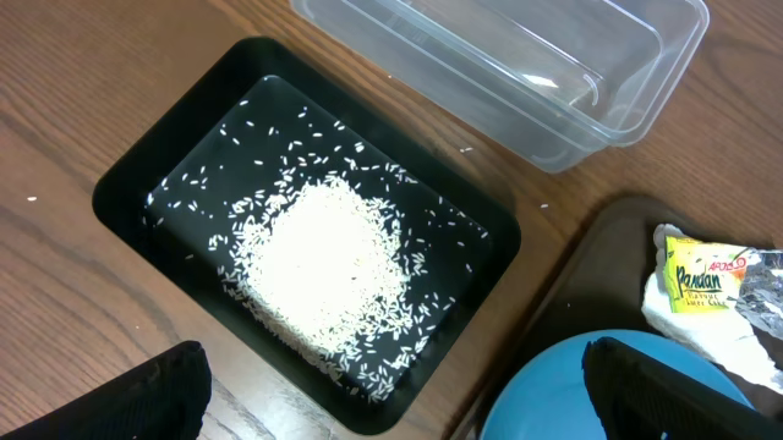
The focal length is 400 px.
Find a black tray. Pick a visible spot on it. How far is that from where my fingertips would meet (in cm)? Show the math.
Where the fingertips would meet: at (390, 361), depth ≈ 9.5 cm
Black tray: at (259, 75), depth ≈ 34.2 cm
Forward = object depth − fingertip depth = 34.2 − 9.5 = 24.7 cm
Right of the fingertips ≈ -11.6 cm
Down from the fingertips ≈ -16.0 cm
Straight-line distance = √(forward² + right² + down²) = √(24.7² + (-11.6)² + (-16.0)²) = 31.6 cm
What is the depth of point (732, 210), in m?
0.344
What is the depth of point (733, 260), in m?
0.296
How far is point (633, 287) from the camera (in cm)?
32.2
